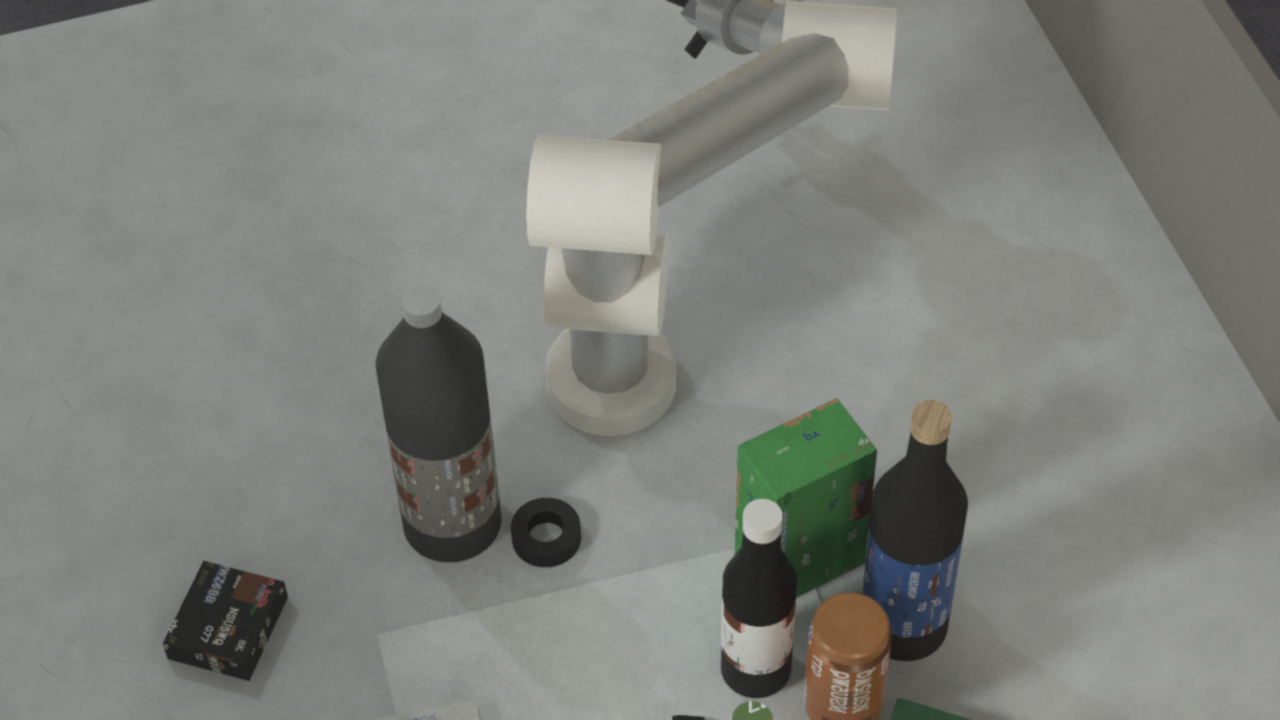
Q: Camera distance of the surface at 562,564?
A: 2.09 m
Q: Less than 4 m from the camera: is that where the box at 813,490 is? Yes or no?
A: Yes
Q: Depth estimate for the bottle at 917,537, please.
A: 1.88 m
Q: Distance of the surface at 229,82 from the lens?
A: 2.45 m
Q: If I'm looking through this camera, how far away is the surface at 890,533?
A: 1.89 m
